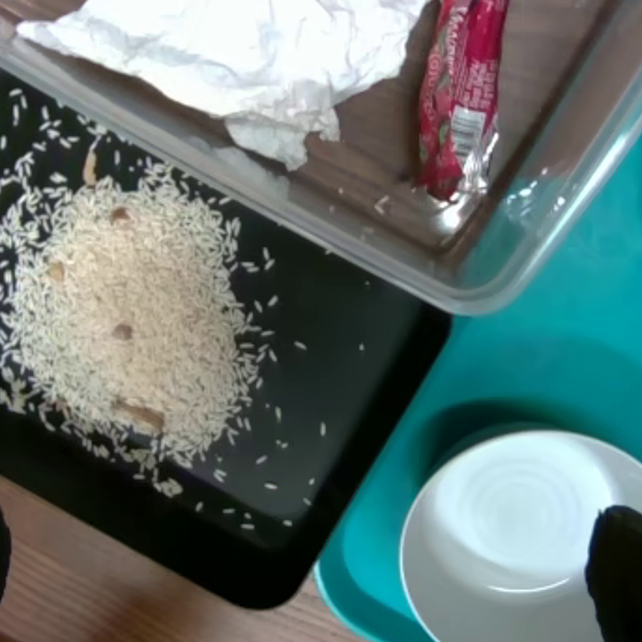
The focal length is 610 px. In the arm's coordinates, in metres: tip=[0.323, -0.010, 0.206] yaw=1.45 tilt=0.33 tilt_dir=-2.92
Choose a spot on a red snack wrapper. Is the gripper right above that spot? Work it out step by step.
Red snack wrapper: at (459, 90)
Going straight down, the gripper lands at: (352, 317)
Gap right in the image ≈ 0.041 m
Gap up in the image ≈ 0.100 m
Image right, in the arm's axes = (cos(yaw), sin(yaw)) = (cos(1.45), sin(1.45)) = (0.121, 0.993)
Image up, in the arm's axes = (-sin(yaw), cos(yaw)) = (-0.993, 0.121)
Move = gap right × image right + gap up × image up = 0.041 × (0.121, 0.993) + 0.100 × (-0.993, 0.121) = (-0.094, 0.053) m
Goal = tip + move = (0.323, -0.010) + (-0.094, 0.053) = (0.229, 0.043) m
Distance to move = √((-0.094)² + 0.053²) = 0.108 m
Lined up (within 0.02 m)? 0.108 ≥ 0.02, so no
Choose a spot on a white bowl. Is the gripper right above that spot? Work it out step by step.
White bowl: at (510, 504)
Going straight down, the gripper lands at: (352, 317)
Gap right in the image ≈ 0.082 m
Gap up in the image ≈ -0.092 m
Image right, in the arm's axes = (cos(yaw), sin(yaw)) = (cos(1.45), sin(1.45)) = (0.121, 0.993)
Image up, in the arm's axes = (-sin(yaw), cos(yaw)) = (-0.993, 0.121)
Move = gap right × image right + gap up × image up = 0.082 × (0.121, 0.993) + (-0.092) × (-0.993, 0.121) = (0.101, 0.070) m
Goal = tip + move = (0.323, -0.010) + (0.101, 0.070) = (0.424, 0.060) m
Distance to move = √(0.101² + 0.070²) = 0.123 m
Lined up (within 0.02 m)? 0.123 ≥ 0.02, so no
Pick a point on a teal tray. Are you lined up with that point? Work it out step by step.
Teal tray: at (618, 358)
Going straight down, the gripper lands at: (352, 317)
Gap right in the image ≈ 0.128 m
Gap up in the image ≈ -0.016 m
Image right, in the arm's axes = (cos(yaw), sin(yaw)) = (cos(1.45), sin(1.45)) = (0.121, 0.993)
Image up, in the arm's axes = (-sin(yaw), cos(yaw)) = (-0.993, 0.121)
Move = gap right × image right + gap up × image up = 0.128 × (0.121, 0.993) + (-0.016) × (-0.993, 0.121) = (0.031, 0.125) m
Goal = tip + move = (0.323, -0.010) + (0.031, 0.125) = (0.354, 0.115) m
Distance to move = √(0.031² + 0.125²) = 0.129 m
Lined up (within 0.02 m)? 0.129 ≥ 0.02, so no
